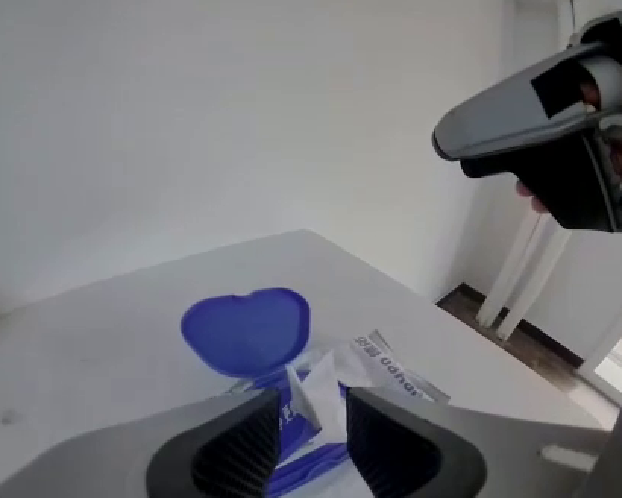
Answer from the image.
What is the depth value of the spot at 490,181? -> 1.122 m.
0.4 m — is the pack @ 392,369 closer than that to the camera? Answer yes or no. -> Yes.
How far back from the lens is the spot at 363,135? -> 0.507 m.
